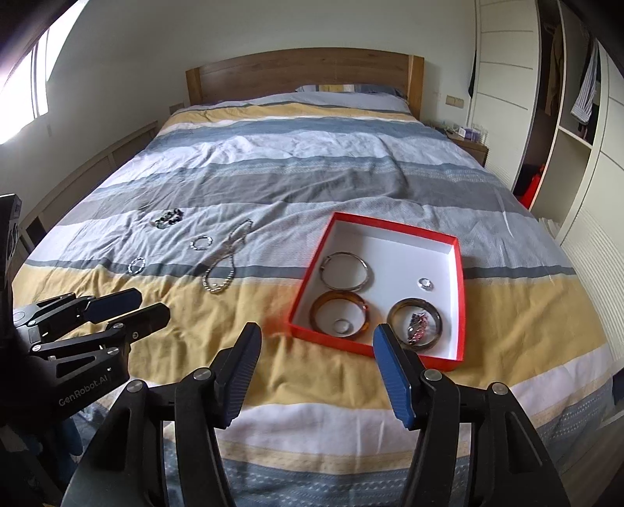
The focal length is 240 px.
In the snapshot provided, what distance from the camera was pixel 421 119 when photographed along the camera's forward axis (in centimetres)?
156.2

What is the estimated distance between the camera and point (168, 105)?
4.896 feet

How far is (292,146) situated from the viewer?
0.745 meters

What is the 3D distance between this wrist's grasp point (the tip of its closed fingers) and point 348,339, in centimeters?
15.5

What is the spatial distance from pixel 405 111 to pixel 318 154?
3.390ft

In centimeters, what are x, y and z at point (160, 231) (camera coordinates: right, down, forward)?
(-32.9, -7.2, 42.2)

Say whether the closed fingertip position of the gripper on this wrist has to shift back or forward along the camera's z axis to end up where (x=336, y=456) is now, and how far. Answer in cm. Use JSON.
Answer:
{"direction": "forward", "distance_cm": 4.1}

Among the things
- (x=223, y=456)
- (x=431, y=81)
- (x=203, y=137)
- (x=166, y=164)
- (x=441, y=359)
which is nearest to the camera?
(x=223, y=456)

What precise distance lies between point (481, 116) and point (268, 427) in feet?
7.168

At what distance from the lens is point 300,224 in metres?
0.424

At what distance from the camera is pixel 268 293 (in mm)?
317

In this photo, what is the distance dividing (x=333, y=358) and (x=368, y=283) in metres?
0.121

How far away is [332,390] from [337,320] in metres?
0.091

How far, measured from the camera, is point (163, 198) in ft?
1.740

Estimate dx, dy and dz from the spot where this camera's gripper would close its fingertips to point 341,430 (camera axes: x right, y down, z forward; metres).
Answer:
(0.021, 0.118, 0.058)

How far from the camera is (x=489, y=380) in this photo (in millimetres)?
214

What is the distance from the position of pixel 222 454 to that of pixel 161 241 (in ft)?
1.295

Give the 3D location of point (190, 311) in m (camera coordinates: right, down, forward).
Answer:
(-0.174, 0.063, 0.294)

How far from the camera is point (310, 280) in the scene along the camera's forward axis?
0.314 metres

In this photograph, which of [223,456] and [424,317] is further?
[424,317]

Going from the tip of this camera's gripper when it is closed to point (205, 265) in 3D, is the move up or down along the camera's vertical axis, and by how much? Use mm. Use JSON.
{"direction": "up", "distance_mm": 38}

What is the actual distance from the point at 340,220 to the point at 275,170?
12.46 inches

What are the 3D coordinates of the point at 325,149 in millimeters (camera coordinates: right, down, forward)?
(25, -367, 699)

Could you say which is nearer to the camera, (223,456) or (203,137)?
(223,456)

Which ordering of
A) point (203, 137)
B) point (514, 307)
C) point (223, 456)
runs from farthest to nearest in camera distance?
point (203, 137), point (514, 307), point (223, 456)

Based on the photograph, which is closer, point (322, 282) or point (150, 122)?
point (322, 282)

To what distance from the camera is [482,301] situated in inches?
11.43
